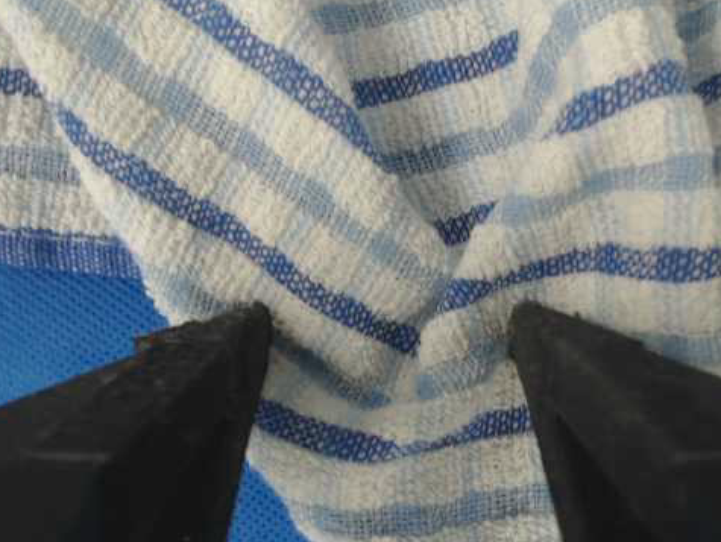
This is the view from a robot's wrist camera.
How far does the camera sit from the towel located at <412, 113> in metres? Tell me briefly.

About 0.164m.

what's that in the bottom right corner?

It's one of the gripper's dark fingers, a bit out of focus.

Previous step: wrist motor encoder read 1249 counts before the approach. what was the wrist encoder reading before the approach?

1249 counts

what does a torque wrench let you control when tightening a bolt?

How much torque is applied

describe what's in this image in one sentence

A close-up from a gripper camera of a bunched-up white cloth with blue stripes over a blue textured surface, with two dark gripper fingers at the bottom.

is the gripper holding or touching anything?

Looks like it's touching the striped cloth

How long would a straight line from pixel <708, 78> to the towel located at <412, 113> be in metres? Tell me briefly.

Close to 0.049m.

